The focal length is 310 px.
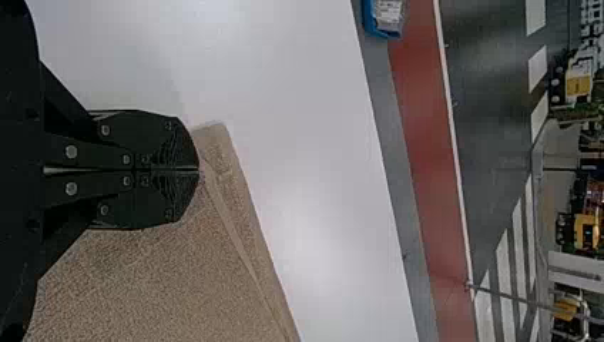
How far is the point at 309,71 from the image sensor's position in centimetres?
30.4

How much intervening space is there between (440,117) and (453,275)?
1.482m

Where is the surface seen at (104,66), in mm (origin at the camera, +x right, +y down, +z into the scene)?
(-121, -64, 188)

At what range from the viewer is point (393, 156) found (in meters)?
2.016

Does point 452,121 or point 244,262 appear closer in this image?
point 244,262

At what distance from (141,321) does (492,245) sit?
14.566ft

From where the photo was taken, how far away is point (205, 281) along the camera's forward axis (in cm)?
23.3

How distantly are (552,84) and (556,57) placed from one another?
1369 millimetres

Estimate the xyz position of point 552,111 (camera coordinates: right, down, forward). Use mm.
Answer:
(5617, -1302, 6863)

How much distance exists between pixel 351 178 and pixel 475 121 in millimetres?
3413

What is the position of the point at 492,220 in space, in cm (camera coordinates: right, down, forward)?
(234.5, 62.3, 377.9)

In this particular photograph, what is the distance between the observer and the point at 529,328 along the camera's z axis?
5.648 metres

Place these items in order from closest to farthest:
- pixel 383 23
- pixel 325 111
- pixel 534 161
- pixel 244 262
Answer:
pixel 244 262 < pixel 325 111 < pixel 383 23 < pixel 534 161

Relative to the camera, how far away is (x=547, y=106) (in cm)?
681.2

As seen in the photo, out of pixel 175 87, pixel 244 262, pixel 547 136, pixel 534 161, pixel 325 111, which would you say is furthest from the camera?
pixel 547 136

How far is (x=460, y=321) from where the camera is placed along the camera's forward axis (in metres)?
3.046

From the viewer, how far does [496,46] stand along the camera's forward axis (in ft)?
12.299

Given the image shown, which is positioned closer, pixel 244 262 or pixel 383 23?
pixel 244 262

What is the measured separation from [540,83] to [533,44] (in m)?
0.971

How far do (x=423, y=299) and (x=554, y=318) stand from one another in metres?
6.909

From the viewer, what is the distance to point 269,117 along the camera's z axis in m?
0.273

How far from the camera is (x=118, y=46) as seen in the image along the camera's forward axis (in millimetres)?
192

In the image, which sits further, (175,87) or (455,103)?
(455,103)
